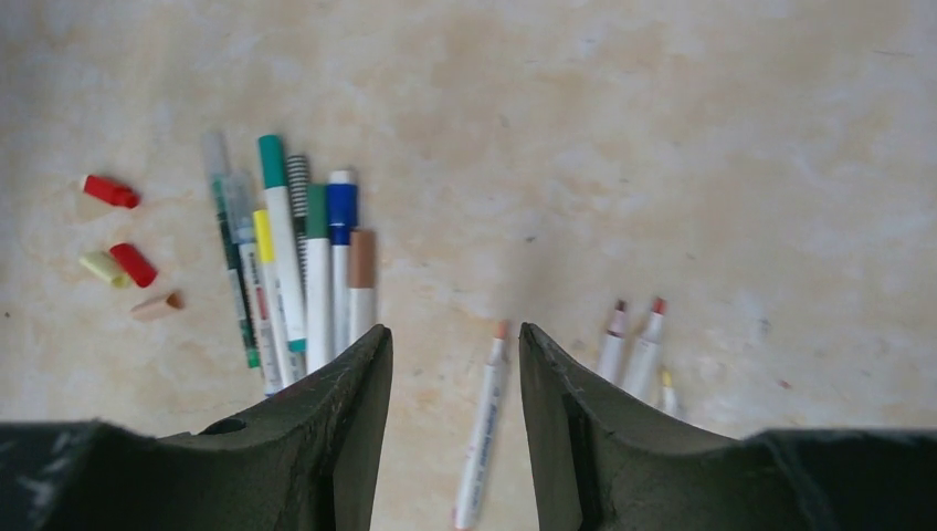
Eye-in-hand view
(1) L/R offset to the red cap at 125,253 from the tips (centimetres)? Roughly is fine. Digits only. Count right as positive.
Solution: -21
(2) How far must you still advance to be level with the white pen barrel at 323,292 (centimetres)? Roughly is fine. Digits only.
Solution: 7
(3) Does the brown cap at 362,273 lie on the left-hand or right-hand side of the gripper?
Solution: left
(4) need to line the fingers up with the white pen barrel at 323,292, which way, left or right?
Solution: left
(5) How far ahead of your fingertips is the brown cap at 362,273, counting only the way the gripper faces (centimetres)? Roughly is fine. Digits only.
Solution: 8
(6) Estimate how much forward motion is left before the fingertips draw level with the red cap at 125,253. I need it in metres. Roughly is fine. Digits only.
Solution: 0.12
